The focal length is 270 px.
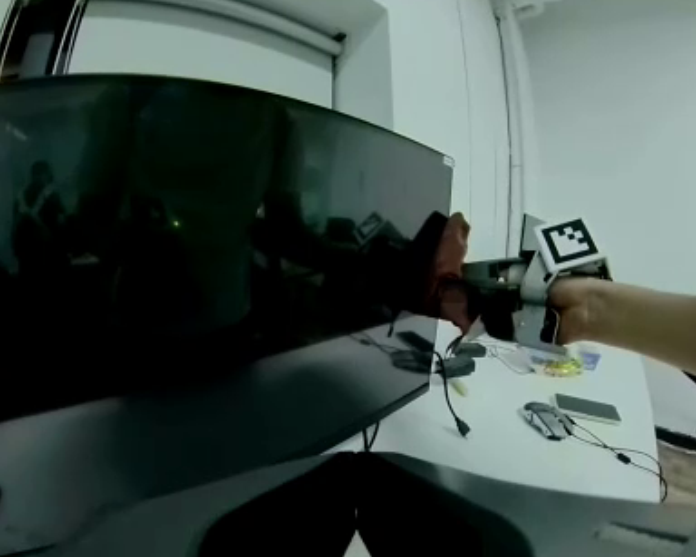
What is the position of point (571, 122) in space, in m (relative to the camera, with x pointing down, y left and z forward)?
(-1.037, -1.382, 1.345)

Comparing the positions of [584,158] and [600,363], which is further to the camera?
[584,158]

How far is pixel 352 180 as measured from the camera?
26.0 centimetres

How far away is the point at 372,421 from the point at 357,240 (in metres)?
0.24

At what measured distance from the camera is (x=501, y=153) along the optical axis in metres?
1.31

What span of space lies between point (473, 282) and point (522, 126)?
1604 millimetres

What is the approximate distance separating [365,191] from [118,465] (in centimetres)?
32.7

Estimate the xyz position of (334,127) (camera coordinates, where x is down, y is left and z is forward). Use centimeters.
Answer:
(-13.7, 1.3, 23.8)

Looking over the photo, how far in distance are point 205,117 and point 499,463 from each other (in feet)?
1.90

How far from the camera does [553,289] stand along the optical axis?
258 mm

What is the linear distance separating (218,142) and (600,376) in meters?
1.00

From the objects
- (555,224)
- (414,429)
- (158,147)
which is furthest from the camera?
(414,429)

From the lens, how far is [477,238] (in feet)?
3.72

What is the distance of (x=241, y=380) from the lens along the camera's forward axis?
0.700 ft

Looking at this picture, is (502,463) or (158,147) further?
(502,463)

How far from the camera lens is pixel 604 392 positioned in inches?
20.04

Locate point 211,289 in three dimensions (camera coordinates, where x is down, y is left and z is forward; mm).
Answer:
(6, 100, 190)

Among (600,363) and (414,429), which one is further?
(600,363)

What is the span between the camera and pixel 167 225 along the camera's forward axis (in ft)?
0.54

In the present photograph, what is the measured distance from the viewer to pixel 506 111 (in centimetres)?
136.9

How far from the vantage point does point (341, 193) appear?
0.833 feet

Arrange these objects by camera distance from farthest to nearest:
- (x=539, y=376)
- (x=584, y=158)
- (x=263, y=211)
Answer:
1. (x=584, y=158)
2. (x=539, y=376)
3. (x=263, y=211)

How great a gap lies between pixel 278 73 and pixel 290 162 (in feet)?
2.19
